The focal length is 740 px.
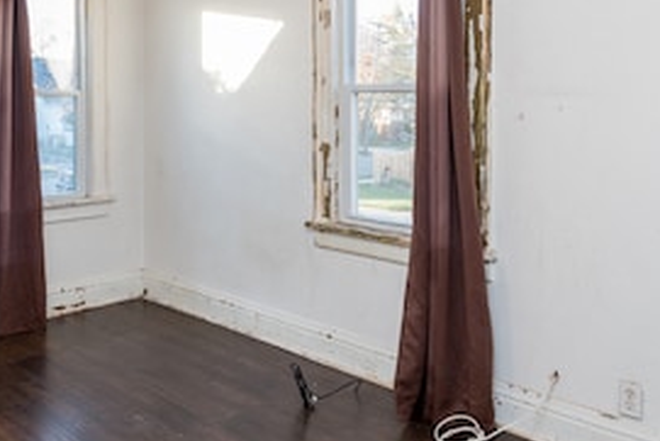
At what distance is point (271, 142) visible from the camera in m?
3.96

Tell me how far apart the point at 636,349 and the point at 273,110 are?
199 cm

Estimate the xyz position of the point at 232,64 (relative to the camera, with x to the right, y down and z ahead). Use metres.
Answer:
(-0.56, -0.89, 4.07)

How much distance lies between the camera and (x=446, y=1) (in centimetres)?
295

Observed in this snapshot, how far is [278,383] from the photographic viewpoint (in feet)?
11.6

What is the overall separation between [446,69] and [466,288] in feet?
2.83

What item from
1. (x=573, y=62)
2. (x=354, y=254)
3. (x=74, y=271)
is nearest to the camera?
(x=573, y=62)

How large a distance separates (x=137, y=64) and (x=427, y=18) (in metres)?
2.30

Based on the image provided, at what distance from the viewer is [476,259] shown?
303 centimetres

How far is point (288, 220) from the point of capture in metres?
3.94

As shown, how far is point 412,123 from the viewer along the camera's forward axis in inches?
137

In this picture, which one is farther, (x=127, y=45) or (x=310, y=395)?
(x=127, y=45)

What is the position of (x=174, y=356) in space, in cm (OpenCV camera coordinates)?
(-81, 68, 380)

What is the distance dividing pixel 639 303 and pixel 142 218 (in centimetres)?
303

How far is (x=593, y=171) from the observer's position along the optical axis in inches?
113

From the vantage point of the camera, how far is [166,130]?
455 centimetres

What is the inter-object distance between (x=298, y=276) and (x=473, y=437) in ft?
4.02

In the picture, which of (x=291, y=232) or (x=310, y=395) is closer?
(x=310, y=395)

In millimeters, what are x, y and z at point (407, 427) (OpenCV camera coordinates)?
(284, 800, 3176)

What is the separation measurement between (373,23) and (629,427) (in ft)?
6.38

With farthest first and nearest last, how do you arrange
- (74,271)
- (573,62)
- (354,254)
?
(74,271) → (354,254) → (573,62)

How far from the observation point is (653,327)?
9.22ft

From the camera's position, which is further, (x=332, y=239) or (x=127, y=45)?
(x=127, y=45)
